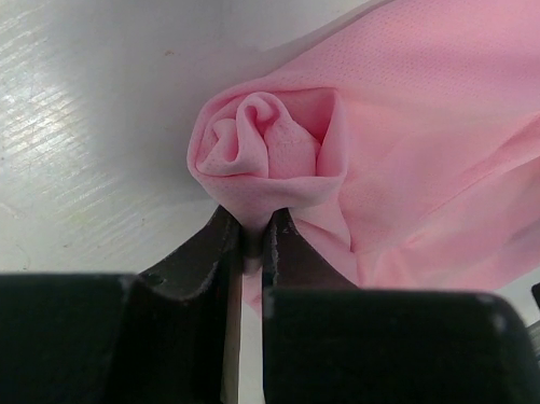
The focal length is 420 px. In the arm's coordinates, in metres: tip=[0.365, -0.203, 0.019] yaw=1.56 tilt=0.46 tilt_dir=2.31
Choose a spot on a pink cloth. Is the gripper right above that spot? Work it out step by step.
Pink cloth: pixel (439, 145)
Where the gripper would land: (252, 191)
Gap right in the image ≈ 0.078 m
Gap up in the image ≈ 0.005 m
Image right, in the arm's axes = (cos(yaw), sin(yaw)) = (cos(1.56), sin(1.56)) = (0.011, 1.000)
Image up, in the arm's axes = (-sin(yaw), cos(yaw)) = (-1.000, 0.011)
Move = gap right * image right + gap up * image up = 0.078 * (0.011, 1.000) + 0.005 * (-1.000, 0.011) = (-0.004, 0.078) m
Target = tip + move = (0.365, -0.203) + (-0.004, 0.078) = (0.361, -0.125) m
Distance to move = sqrt((-0.004)^2 + 0.078^2) = 0.078 m
Lined up (within 0.02 m)? 0.078 >= 0.02, so no
